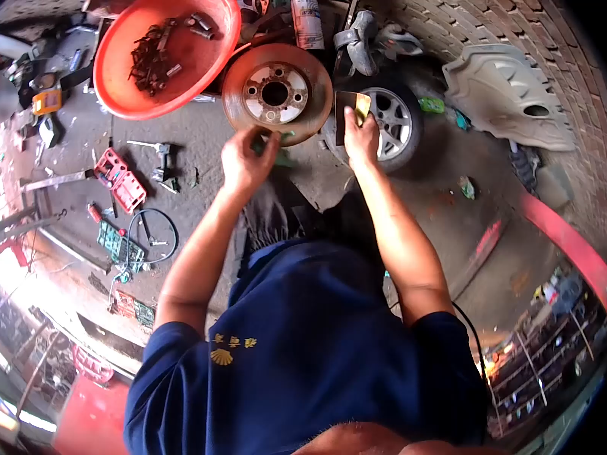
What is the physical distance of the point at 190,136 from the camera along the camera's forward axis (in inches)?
46.81

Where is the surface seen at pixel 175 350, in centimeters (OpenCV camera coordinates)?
(-15.8, 15.7, 23.3)

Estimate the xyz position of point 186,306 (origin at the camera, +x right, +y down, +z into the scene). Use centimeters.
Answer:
(-20.7, 14.5, 36.4)

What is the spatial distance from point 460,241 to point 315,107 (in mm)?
1767

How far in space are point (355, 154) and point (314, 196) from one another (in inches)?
39.12

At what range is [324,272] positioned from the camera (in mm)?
356

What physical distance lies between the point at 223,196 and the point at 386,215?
0.296m

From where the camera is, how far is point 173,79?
0.410 m

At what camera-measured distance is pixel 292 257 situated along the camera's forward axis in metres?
0.409

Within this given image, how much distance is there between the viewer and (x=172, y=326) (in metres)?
0.285

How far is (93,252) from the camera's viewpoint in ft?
5.144

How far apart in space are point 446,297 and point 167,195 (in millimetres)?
1569

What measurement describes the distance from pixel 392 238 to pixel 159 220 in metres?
1.593

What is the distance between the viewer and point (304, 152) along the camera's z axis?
4.284 ft

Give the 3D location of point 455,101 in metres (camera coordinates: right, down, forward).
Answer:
(0.883, -0.701, 0.971)

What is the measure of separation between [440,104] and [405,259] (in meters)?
1.192

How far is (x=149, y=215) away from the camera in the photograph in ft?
4.670

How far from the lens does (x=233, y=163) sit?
387mm
